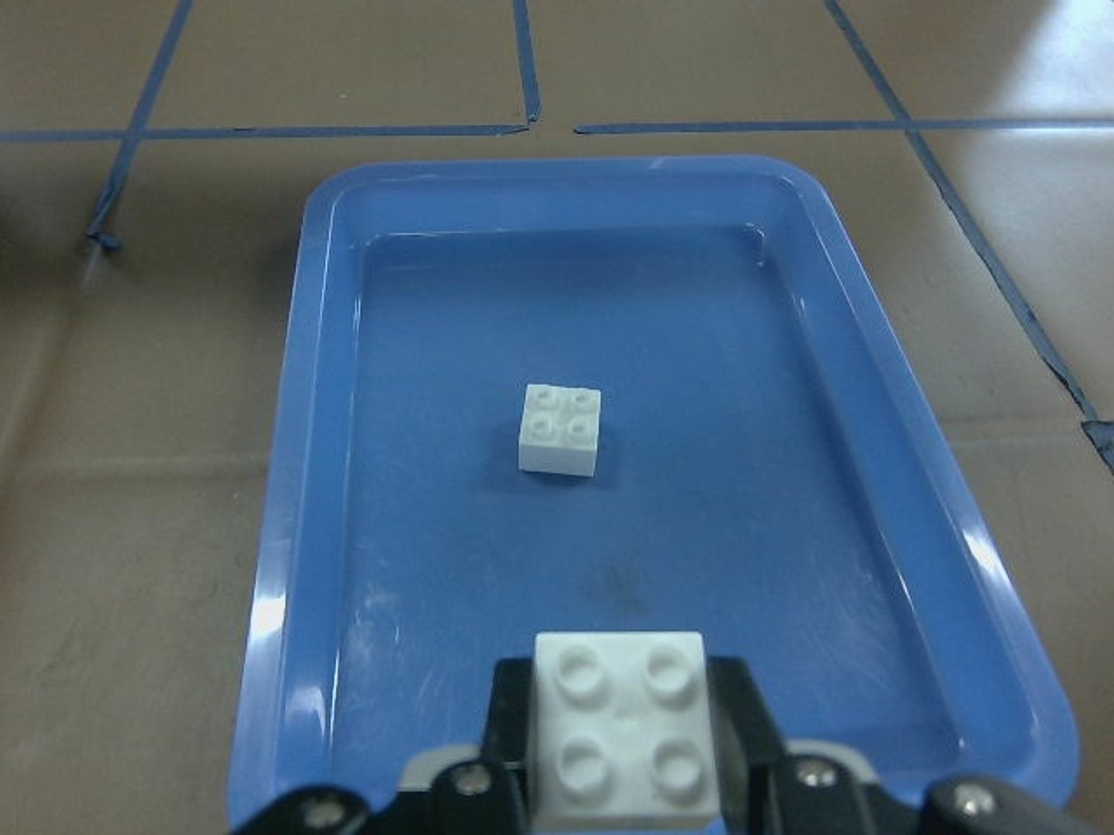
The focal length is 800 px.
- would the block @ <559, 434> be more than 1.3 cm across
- Yes
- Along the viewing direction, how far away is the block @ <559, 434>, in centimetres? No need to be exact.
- Maybe 33 cm.
